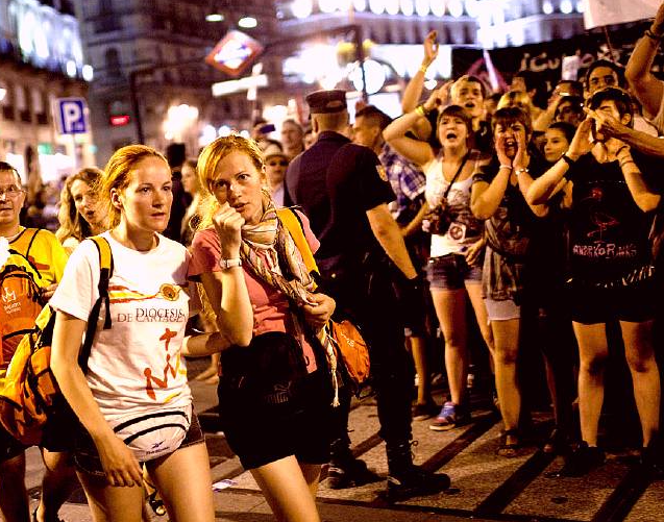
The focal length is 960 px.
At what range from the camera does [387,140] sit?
714 cm

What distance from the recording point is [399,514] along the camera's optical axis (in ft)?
17.4

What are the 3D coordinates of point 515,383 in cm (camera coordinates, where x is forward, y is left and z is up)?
(626, -120, -80)

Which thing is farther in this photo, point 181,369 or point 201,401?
point 201,401

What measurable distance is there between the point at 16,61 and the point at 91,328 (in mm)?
51717

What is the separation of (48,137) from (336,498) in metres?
54.1

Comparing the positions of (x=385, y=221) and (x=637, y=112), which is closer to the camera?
(x=385, y=221)

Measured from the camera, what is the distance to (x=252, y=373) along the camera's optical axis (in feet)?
11.5

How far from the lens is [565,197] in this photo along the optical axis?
6111mm

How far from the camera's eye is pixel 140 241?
3.55 meters

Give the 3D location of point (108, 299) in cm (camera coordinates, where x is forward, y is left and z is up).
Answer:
(335, 78, -14)

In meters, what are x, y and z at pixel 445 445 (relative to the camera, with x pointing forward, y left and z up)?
(6.55, -0.78, -1.26)

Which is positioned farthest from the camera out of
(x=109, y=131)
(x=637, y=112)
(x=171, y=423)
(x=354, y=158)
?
(x=109, y=131)

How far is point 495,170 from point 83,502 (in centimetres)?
344

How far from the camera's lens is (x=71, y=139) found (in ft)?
58.1

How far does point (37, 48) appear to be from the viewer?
57.5 m

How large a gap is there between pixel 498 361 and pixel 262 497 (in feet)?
5.81

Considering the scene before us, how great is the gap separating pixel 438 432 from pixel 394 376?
142cm

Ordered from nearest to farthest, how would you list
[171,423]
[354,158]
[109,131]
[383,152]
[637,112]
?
1. [171,423]
2. [354,158]
3. [637,112]
4. [383,152]
5. [109,131]

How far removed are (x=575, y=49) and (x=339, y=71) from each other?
120 ft

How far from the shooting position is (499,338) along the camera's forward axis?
20.5 ft

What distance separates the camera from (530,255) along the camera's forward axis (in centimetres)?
622

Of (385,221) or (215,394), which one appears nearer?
(385,221)
